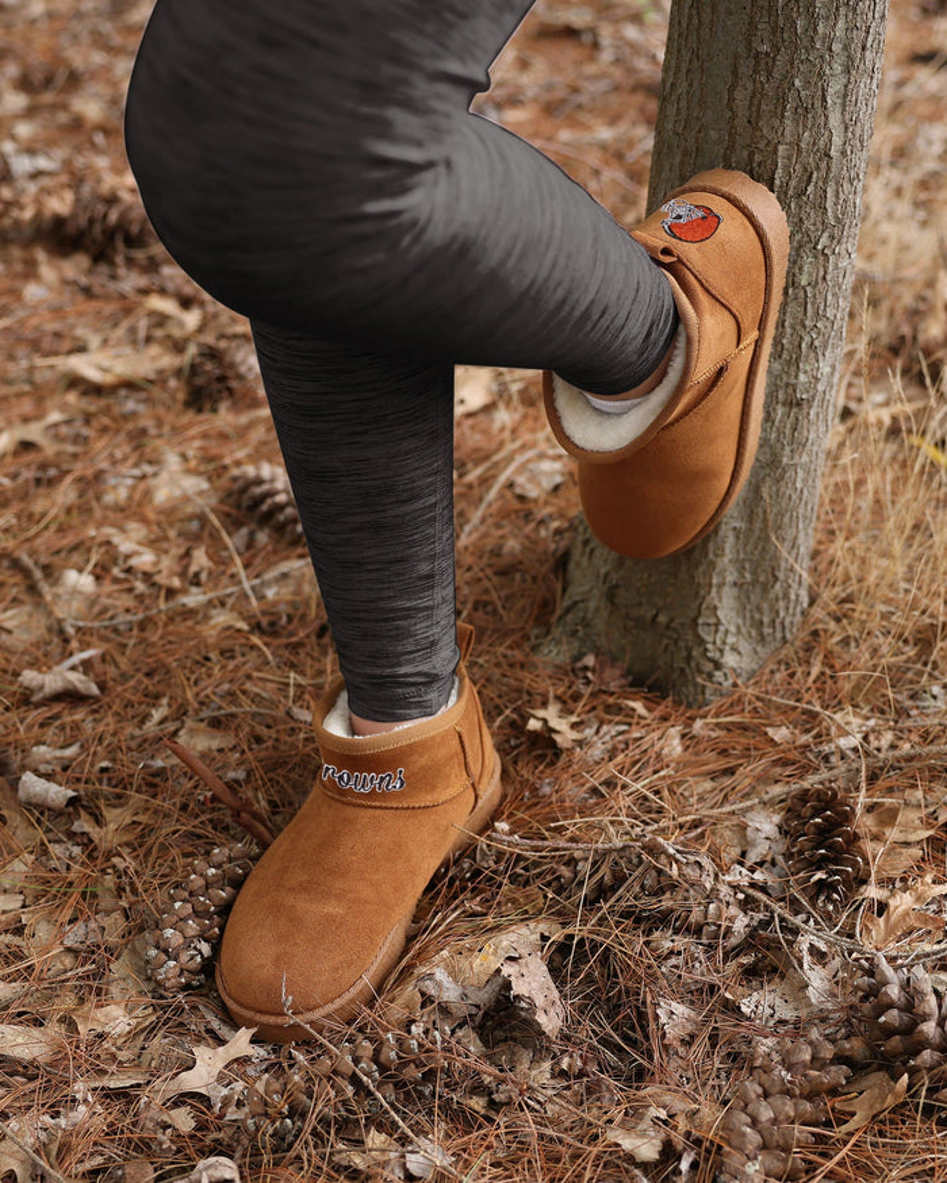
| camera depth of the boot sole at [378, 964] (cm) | 80 |
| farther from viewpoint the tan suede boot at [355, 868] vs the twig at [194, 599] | twig |
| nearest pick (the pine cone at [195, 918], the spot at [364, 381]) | spot at [364, 381] |
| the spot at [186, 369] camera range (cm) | 131 |
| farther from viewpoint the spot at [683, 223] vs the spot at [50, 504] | spot at [50, 504] |
